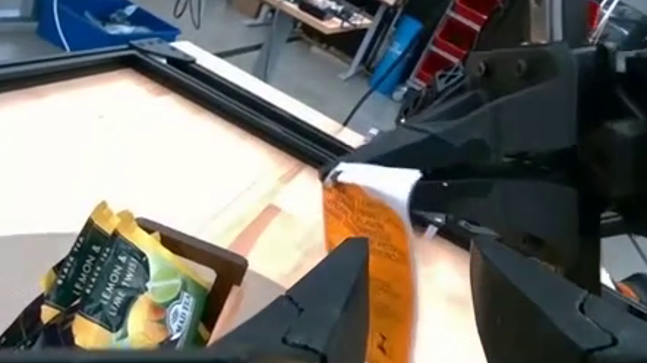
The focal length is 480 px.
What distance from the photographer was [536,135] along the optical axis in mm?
141

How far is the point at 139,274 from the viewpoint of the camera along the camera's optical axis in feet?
0.813

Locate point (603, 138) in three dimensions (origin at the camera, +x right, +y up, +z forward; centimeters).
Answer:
(9.1, 1.4, 14.4)

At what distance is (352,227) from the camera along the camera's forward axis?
14.4cm

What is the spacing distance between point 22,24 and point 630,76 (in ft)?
9.574

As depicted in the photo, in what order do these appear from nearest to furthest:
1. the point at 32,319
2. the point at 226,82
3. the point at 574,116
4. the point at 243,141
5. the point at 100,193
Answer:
1. the point at 574,116
2. the point at 32,319
3. the point at 100,193
4. the point at 243,141
5. the point at 226,82

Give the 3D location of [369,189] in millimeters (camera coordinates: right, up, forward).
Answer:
(14, -2, 137)

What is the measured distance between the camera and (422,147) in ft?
0.475

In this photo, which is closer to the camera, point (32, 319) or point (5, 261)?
point (32, 319)

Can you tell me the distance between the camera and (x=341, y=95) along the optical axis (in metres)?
3.280

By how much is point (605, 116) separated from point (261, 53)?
2201 millimetres

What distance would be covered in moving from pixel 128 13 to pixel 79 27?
0.445 meters

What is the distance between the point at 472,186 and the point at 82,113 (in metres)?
0.431

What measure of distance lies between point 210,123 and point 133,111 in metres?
0.082

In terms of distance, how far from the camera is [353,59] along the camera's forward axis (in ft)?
12.232

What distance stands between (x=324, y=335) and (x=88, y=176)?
0.386 meters

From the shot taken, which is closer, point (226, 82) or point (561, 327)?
point (561, 327)

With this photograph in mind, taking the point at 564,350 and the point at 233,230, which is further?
the point at 233,230

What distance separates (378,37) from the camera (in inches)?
146.00

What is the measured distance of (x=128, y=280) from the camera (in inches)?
9.47

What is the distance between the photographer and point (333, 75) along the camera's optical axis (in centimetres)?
360.6

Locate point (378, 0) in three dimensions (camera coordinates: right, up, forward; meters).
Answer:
(0.427, 1.388, 3.600)

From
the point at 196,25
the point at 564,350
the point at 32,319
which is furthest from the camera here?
the point at 196,25
